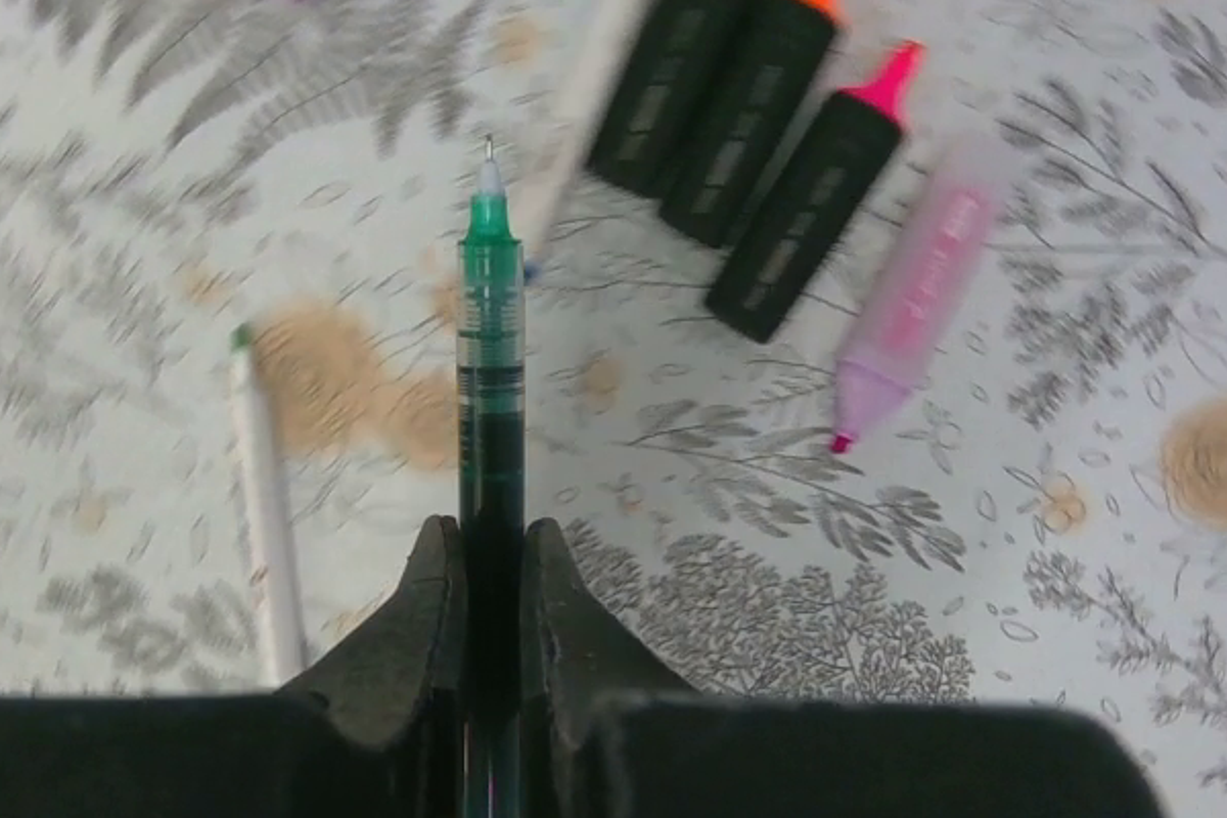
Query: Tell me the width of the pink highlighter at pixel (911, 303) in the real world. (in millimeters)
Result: about 23 millimeters
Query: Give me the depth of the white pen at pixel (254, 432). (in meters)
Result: about 0.258 meters
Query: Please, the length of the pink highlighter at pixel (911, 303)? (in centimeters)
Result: about 11.0 centimeters
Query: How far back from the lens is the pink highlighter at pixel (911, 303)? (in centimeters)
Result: about 25.3 centimeters
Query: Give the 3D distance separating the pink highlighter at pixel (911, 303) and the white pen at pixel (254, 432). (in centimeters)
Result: about 19.3 centimeters
